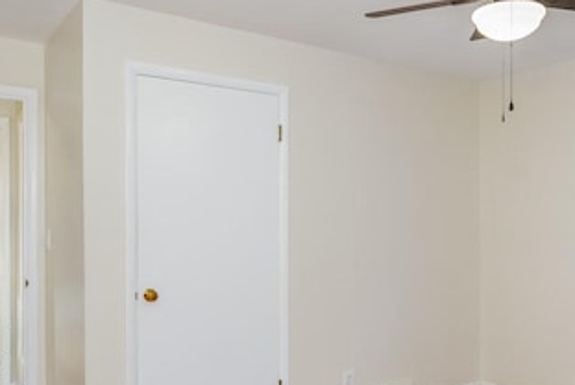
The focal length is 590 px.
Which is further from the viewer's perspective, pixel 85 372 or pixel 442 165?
pixel 442 165

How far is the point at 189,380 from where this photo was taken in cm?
324

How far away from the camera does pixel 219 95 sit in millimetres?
3390

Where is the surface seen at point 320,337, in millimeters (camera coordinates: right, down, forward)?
(216, 914, 3680)

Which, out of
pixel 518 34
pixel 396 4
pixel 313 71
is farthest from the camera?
pixel 313 71

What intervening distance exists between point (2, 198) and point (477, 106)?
3820 mm

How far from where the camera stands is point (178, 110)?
129 inches

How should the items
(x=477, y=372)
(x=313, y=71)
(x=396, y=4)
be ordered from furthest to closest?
1. (x=477, y=372)
2. (x=313, y=71)
3. (x=396, y=4)

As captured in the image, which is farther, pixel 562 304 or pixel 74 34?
pixel 562 304

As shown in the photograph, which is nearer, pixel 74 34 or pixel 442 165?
pixel 74 34

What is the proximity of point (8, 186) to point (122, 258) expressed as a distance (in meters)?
2.26

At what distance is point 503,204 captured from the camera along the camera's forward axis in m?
4.30

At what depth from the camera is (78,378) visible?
3087mm

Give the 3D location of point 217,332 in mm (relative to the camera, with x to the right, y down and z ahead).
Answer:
(-382, 782, 3330)

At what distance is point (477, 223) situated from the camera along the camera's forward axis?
4.47 meters

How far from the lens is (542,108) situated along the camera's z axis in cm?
405

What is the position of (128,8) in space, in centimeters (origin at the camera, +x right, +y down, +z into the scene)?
(-78, -92, 314)

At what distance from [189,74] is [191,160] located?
45 centimetres

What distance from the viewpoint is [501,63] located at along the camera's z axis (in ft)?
13.1

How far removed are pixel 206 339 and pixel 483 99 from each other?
109 inches

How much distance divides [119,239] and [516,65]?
2.87 metres

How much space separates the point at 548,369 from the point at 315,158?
2199 mm

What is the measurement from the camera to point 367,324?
152 inches
